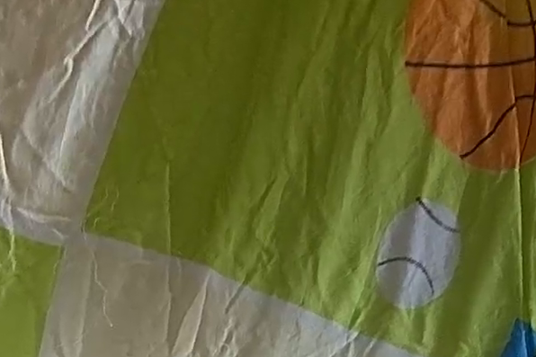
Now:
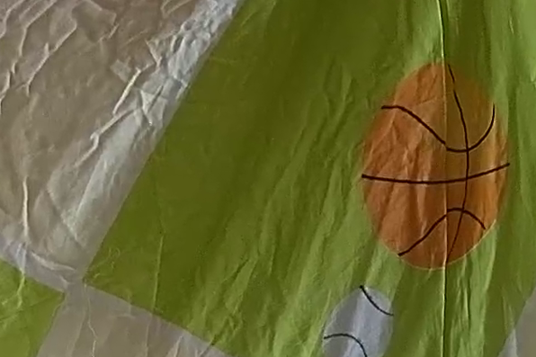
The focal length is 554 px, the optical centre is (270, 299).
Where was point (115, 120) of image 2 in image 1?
[89, 36]
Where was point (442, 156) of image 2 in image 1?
[502, 33]
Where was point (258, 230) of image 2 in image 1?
[284, 142]
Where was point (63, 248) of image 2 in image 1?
[51, 196]
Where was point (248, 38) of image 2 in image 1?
out of view
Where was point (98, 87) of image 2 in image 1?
[64, 3]
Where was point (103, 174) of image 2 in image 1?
[84, 102]
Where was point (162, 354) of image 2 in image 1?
[188, 299]
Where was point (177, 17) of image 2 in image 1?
out of view
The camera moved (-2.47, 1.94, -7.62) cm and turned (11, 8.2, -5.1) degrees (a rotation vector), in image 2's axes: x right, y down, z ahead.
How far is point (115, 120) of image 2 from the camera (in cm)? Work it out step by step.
Same point in image 1: (89, 36)
Lens distortion: too large to triangulate
Estimated depth: about 36.7 cm
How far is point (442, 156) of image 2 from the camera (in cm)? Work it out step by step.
Same point in image 1: (502, 33)
Lens distortion: too large to triangulate
Estimated depth: about 41.7 cm
